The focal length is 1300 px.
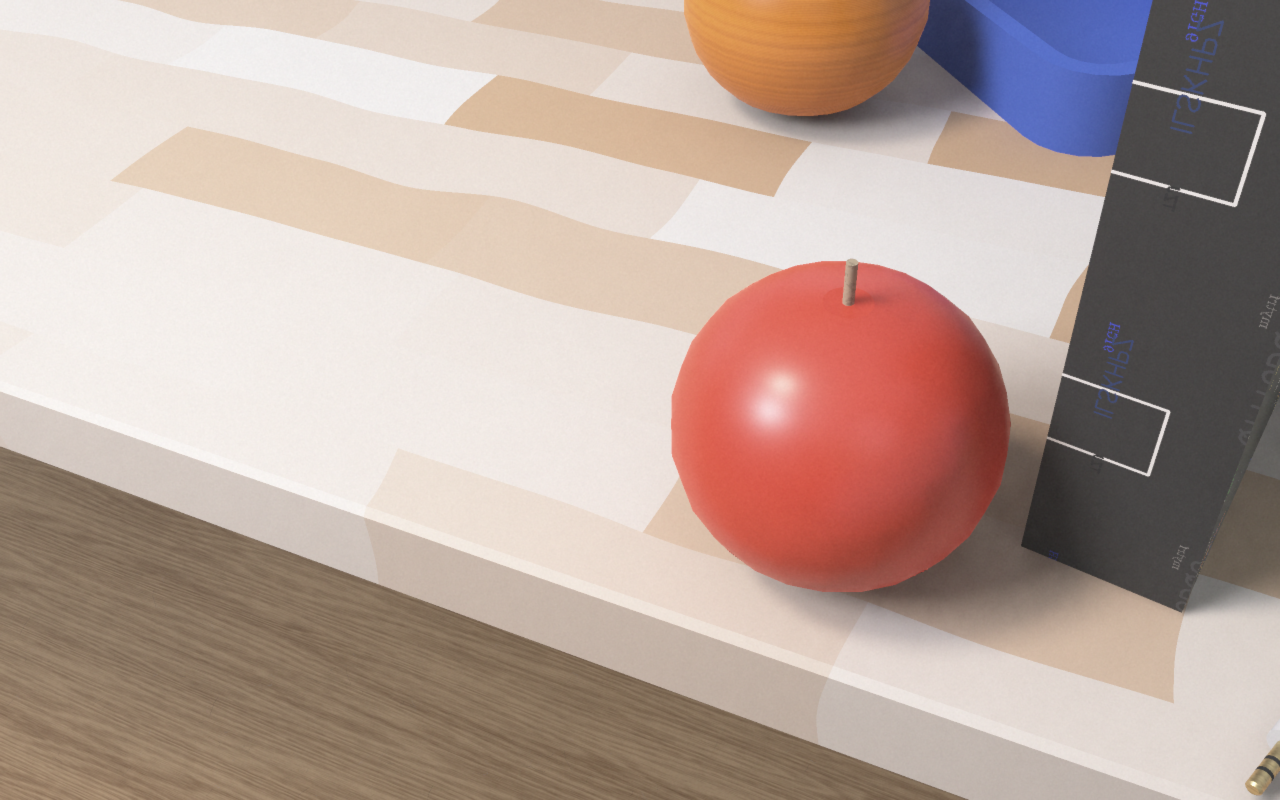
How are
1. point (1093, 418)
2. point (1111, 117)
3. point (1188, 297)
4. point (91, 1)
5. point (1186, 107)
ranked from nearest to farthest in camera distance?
1. point (1186, 107)
2. point (1188, 297)
3. point (1093, 418)
4. point (1111, 117)
5. point (91, 1)

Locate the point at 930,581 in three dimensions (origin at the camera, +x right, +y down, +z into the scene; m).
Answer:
(0.068, 0.042, 0.303)

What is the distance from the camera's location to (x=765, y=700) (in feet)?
0.99

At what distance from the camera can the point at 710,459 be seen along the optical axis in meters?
0.27

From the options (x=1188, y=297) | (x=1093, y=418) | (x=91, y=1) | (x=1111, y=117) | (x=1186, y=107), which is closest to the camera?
(x=1186, y=107)

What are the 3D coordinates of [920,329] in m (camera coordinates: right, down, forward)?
(0.057, -0.014, 0.266)

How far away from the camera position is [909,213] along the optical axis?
0.42 meters

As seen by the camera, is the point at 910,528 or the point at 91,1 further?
the point at 91,1

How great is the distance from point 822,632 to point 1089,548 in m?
0.06

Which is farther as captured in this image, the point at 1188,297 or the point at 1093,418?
the point at 1093,418

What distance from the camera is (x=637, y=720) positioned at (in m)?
1.23

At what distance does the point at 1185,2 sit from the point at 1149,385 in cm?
8.0

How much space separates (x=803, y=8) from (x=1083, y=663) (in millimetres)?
226

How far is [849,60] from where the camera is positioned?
0.42m

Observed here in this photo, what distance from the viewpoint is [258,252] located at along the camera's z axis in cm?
41.2

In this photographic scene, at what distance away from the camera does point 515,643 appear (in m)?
1.30

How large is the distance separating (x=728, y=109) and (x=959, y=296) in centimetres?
13.0

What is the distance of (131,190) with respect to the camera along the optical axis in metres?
0.44

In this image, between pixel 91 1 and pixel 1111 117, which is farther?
pixel 91 1

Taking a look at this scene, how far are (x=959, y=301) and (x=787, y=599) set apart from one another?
12.6 cm

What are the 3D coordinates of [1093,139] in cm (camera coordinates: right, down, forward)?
(15.1, -8.7, 43.5)

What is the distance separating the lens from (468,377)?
36.3 centimetres

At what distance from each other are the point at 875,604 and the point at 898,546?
3.6 centimetres
